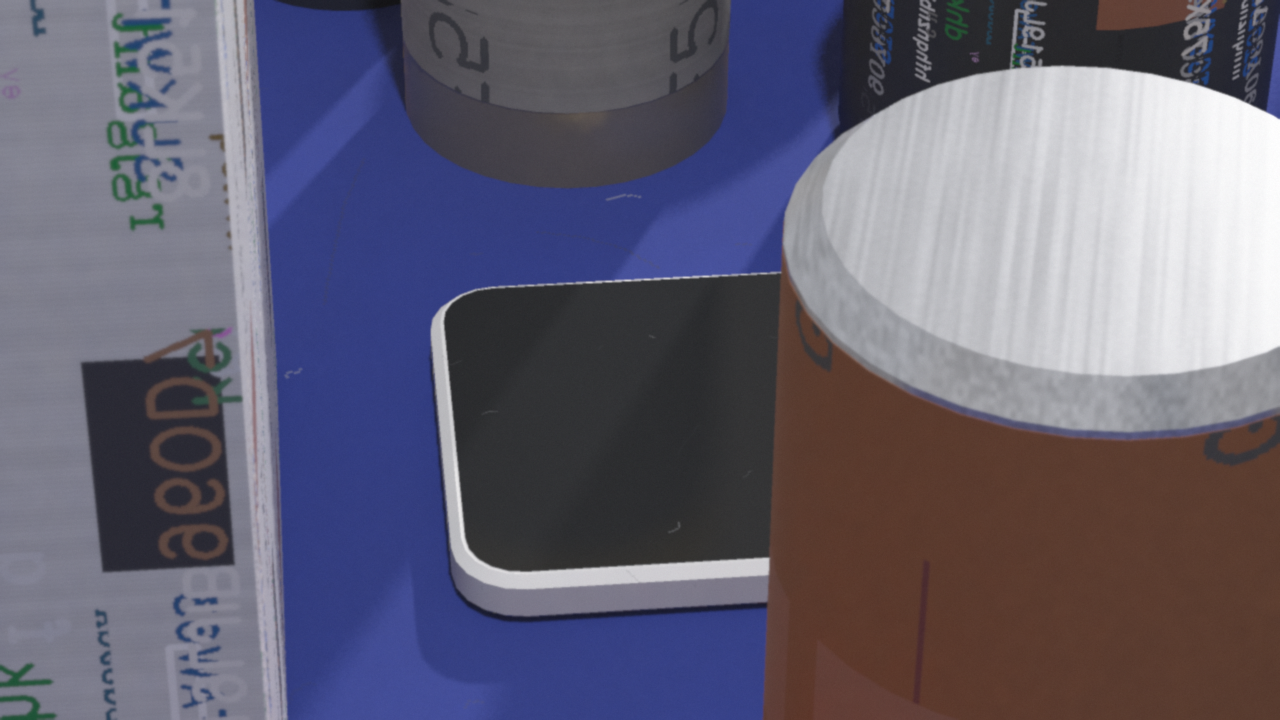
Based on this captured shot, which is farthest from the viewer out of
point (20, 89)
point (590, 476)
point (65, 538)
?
point (590, 476)

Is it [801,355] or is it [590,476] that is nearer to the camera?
[801,355]

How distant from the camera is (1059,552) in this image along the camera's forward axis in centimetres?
37.3

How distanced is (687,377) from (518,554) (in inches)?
1.92

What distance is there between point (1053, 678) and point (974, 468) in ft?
0.092

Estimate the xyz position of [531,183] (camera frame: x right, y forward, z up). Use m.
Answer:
(-0.018, 0.606, 0.030)

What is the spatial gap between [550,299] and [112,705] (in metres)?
0.206

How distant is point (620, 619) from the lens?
0.518m

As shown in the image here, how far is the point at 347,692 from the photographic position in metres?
0.506

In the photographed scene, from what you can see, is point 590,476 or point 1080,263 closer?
point 1080,263

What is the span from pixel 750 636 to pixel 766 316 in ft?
0.218

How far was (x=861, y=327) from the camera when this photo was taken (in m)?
0.374

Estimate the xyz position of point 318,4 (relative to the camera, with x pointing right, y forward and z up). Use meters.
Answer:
(-0.058, 0.650, 0.064)

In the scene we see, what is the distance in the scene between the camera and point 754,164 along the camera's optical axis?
61.2 centimetres

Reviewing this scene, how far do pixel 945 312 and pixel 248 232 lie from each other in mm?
86

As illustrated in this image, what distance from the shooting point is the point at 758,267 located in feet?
1.930

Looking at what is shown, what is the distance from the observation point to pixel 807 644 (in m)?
0.403

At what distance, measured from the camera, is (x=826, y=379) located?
0.380 meters

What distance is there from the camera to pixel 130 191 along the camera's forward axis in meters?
0.332

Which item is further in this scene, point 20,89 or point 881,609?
point 881,609

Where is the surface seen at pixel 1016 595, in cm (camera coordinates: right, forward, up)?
(3.9, 37.7, -2.5)

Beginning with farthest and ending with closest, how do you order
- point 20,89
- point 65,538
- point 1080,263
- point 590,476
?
point 590,476, point 1080,263, point 65,538, point 20,89

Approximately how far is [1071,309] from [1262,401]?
2.2 cm
